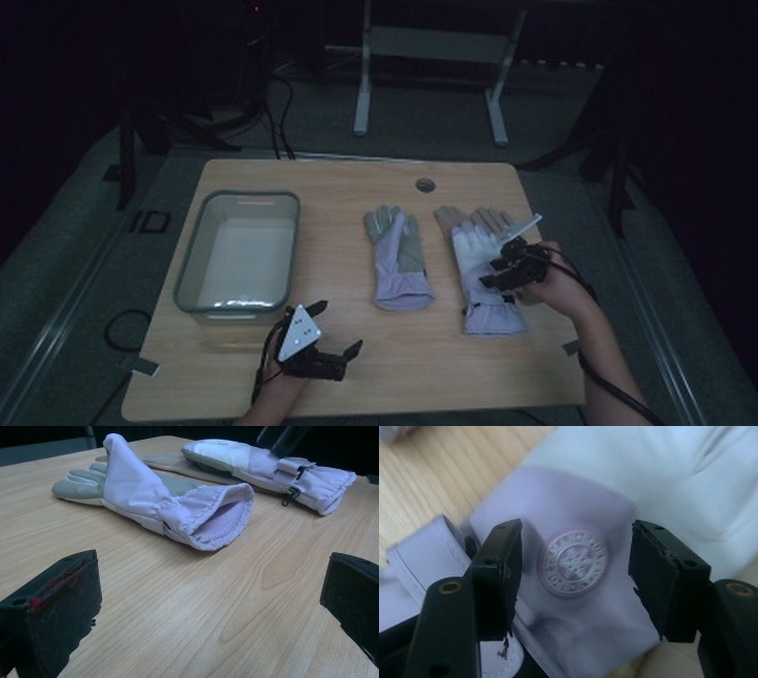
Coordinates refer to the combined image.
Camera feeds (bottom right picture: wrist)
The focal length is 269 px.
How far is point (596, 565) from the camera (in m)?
0.110
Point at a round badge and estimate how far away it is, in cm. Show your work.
Position in the image: (573, 562)
Endpoints: (569, 596), (580, 529)
Apparent size = sqrt((580 - 569)^2 + (596 - 529)^2) = 68 px
Real size ≈ 3.1 cm
Depth = focal length * real size / apparent size = 269 * 3.1 / 68 = 12.3 cm
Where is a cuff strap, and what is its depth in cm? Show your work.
Position in the image: (422, 560)
Endpoints: (401, 579), (458, 541)
Apparent size = sqrt((458 - 401)^2 + (579 - 541)^2) = 69 px
Real size ≈ 2.6 cm
Depth = focal length * real size / apparent size = 269 * 2.6 / 69 = 10.1 cm
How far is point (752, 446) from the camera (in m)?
0.125
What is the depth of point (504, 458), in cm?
16.2
